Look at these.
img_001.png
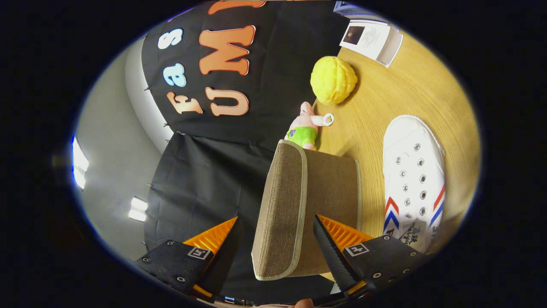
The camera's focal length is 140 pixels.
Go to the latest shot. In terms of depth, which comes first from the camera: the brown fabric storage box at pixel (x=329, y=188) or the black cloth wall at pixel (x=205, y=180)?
brown fabric storage box
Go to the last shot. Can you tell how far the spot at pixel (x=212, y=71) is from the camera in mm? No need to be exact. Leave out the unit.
581
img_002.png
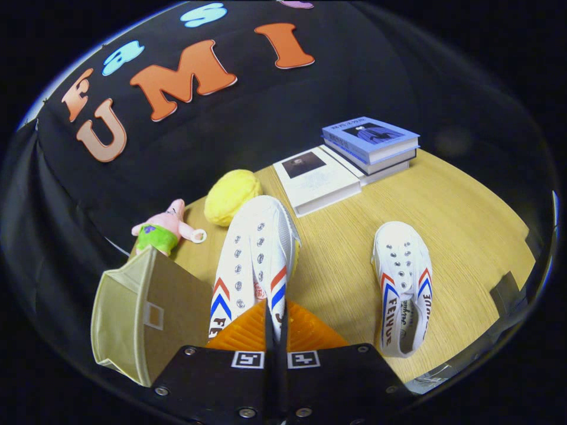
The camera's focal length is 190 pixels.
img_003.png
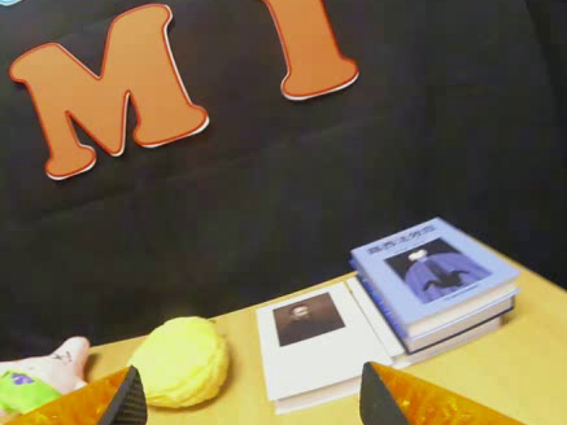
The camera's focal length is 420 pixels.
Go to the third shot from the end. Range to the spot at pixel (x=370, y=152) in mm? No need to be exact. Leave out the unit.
212
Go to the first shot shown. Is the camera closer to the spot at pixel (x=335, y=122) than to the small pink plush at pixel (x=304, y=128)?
Yep.
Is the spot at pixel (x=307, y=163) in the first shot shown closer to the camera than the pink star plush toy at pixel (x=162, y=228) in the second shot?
Yep.
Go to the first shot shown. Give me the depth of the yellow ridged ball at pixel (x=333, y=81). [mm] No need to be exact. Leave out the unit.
253
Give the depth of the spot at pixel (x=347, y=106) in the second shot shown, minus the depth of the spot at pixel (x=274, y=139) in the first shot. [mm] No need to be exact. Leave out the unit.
-512
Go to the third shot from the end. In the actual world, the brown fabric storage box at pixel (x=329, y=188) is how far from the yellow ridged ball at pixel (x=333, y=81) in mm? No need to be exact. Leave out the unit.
265
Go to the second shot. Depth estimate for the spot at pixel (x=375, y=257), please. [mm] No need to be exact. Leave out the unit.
242
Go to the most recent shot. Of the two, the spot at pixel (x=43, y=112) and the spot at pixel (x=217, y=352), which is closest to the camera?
spot at pixel (x=217, y=352)
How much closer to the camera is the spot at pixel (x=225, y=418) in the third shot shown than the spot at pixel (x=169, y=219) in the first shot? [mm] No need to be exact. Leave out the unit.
275
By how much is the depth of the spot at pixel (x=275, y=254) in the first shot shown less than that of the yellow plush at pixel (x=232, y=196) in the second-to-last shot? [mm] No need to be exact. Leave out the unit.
266
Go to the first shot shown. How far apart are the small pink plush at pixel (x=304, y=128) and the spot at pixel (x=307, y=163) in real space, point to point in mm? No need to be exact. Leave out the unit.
270
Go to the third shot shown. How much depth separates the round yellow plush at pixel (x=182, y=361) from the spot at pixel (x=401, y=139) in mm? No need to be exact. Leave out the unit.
328
